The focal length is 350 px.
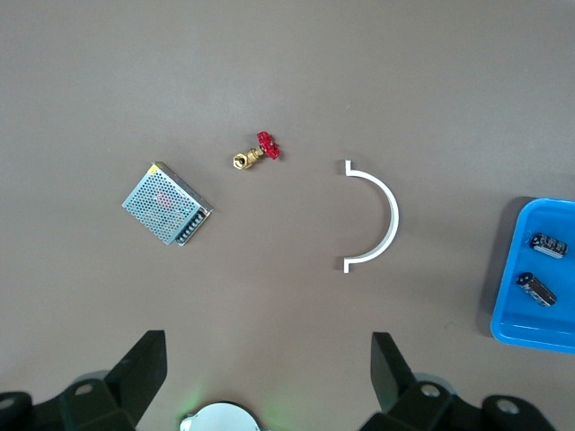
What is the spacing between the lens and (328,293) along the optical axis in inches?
25.77

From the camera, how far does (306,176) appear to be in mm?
617

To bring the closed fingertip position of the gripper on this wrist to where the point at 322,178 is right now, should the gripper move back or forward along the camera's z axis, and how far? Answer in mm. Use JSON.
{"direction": "forward", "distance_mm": 451}

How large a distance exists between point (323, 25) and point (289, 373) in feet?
2.11

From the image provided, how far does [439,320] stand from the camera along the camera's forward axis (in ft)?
2.12

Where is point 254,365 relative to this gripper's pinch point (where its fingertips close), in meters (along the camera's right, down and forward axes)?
(-0.061, 0.232, 0.532)

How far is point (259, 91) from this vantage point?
59.6cm

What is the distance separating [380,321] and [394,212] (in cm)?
21.6

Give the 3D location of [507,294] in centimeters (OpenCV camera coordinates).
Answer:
(39.2, 13.7, 62.4)

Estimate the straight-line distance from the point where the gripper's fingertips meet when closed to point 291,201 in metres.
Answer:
0.47

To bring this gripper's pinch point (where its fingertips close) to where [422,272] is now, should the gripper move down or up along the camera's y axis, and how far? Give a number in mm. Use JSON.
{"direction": "down", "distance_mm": 35}

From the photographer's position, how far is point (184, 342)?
2.295 feet

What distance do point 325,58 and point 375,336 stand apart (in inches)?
21.11

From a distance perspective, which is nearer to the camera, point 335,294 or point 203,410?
point 335,294

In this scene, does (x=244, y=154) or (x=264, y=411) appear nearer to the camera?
(x=244, y=154)

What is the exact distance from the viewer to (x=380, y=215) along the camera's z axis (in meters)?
0.62

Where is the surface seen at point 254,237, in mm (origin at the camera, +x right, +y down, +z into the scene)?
(-66, 34, 646)

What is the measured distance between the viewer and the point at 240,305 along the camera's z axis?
674 mm

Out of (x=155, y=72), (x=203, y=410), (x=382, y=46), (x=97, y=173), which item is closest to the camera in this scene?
(x=382, y=46)

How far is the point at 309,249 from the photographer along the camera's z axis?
0.64 meters

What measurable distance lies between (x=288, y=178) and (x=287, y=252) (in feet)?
0.45

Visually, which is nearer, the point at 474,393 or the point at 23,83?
the point at 23,83

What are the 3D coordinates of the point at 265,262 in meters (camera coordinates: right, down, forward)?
(-0.047, 0.081, 0.654)

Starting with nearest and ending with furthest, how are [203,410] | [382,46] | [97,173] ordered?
[382,46], [97,173], [203,410]

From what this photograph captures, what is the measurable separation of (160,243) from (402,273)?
45.8 cm

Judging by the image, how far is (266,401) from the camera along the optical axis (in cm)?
71.0

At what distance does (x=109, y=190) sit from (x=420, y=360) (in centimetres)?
67.6
